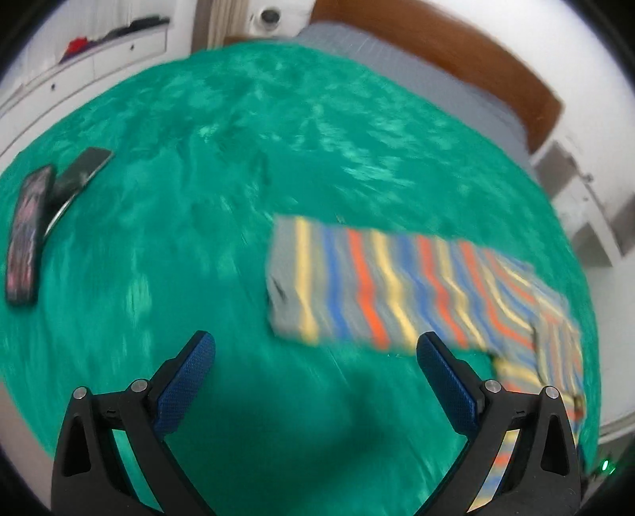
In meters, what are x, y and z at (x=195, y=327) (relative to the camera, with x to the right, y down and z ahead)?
(-0.081, 0.043, 0.148)

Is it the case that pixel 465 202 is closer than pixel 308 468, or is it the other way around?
pixel 308 468

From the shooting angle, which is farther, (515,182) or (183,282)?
(515,182)

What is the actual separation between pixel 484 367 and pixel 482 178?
433 mm

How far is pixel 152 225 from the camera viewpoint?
17.6 centimetres

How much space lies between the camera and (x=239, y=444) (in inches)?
4.61

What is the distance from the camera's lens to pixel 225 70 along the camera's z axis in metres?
0.375

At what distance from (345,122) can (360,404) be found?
0.388 metres

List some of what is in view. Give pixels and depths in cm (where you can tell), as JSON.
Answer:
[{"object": "green bedspread", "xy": [198, 198], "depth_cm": 20.1}, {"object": "wooden headboard", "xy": [456, 59]}]

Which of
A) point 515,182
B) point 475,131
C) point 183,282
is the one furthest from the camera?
point 475,131

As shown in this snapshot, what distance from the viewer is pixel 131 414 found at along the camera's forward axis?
46 mm

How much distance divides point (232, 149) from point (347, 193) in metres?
0.138

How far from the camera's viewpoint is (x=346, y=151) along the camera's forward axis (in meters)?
0.299

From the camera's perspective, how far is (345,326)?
0.176 meters

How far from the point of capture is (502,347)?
0.651ft

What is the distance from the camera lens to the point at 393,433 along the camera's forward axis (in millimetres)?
142

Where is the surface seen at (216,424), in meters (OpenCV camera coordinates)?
(-0.061, 0.100, 0.120)

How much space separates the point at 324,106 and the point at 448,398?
441mm
